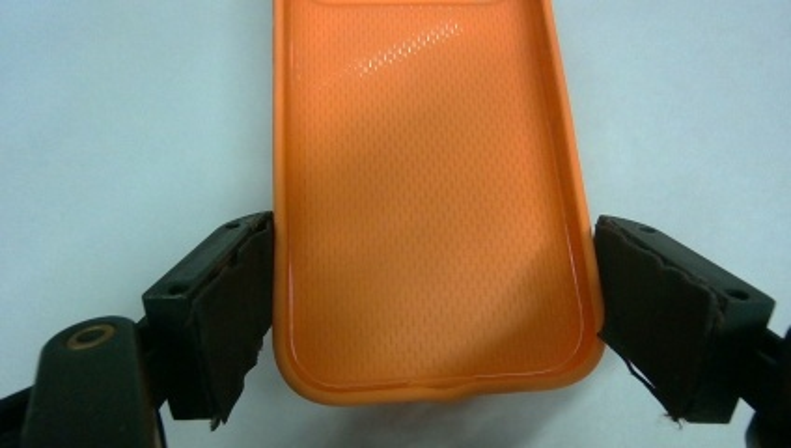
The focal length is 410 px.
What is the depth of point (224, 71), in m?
0.150
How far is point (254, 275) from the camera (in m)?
0.081
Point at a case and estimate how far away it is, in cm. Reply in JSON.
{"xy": [430, 187], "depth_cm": 9.8}
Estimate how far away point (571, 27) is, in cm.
14.7
